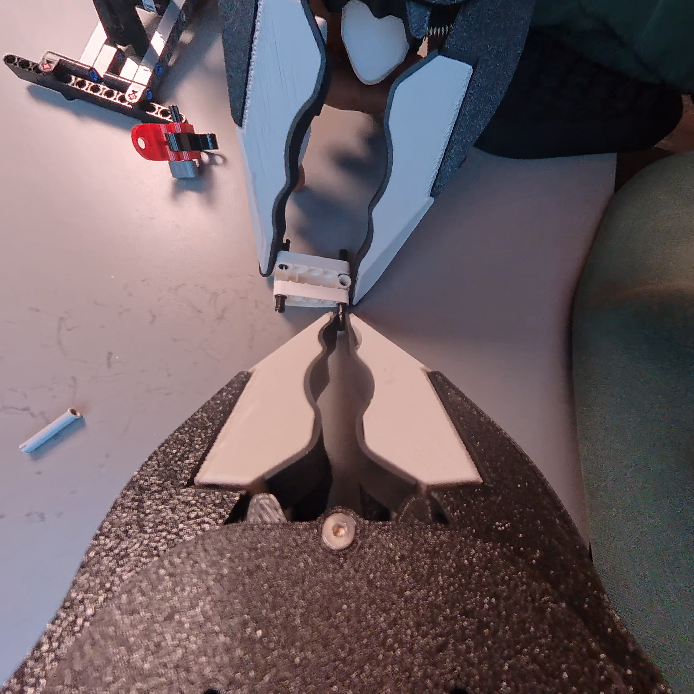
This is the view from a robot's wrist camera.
**depth of the point at (25, 487)**
About 12.8 centimetres.

**Based on this photo, what's the distance between the point at (245, 373) and the white frame block at (312, 282)?**
About 7.4 centimetres.

**depth of the point at (579, 175) relative to the point at (245, 373), how much more**
About 10.9 centimetres.

**how far apart the point at (34, 48) and the desk at (112, 281)**
About 16.6 centimetres.

**How much distance lies between the point at (579, 175) and the point at (25, 487), point to point?**
About 36.3 centimetres.

**Give me the direct distance from the point at (190, 204) to the point at (94, 343).**
About 9.1 centimetres.

